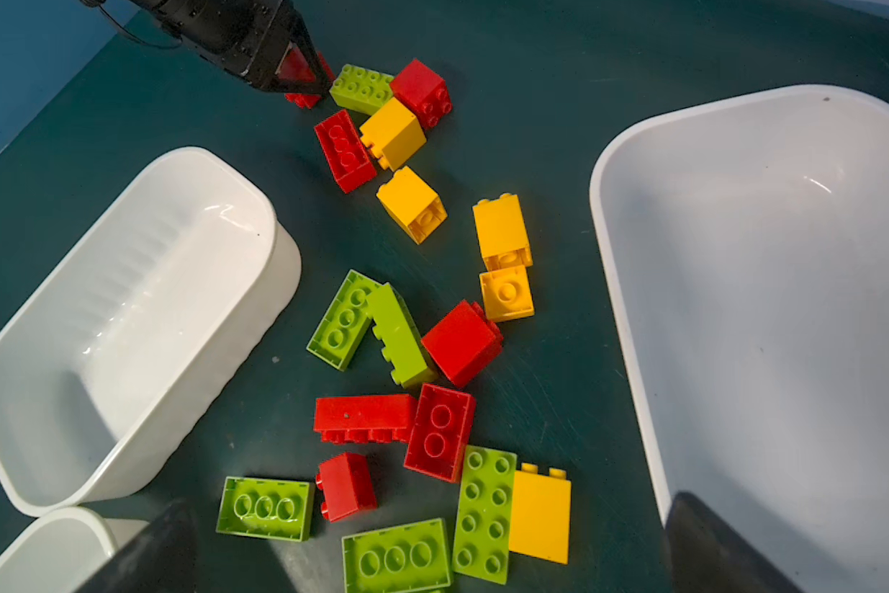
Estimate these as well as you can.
**Question:** Width across the yellow lego at <539, 529>, please. I need it in centimeters.
**Answer:** Around 3 centimetres across.

**Question:** Seen from the camera, which is farther off, the yellow lego at <539, 529> or the lime green lego at <265, 508>?
**Answer:** It would be the lime green lego.

